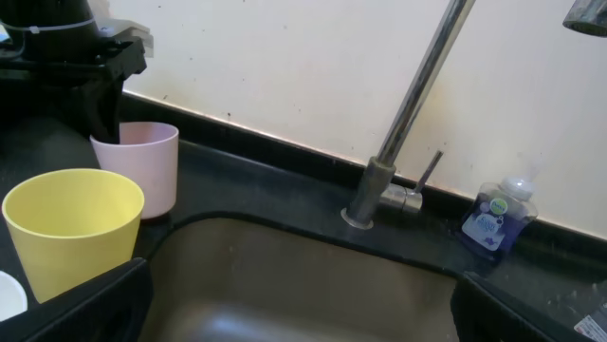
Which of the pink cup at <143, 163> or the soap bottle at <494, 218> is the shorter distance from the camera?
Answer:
the pink cup
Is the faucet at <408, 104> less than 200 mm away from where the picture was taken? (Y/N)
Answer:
N
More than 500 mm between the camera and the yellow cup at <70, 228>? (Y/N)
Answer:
N
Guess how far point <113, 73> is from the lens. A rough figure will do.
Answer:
245 mm
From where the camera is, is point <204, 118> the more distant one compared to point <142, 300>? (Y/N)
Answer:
Y
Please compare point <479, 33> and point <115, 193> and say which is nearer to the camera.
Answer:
point <115, 193>
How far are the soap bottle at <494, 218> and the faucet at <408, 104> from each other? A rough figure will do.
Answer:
216 mm
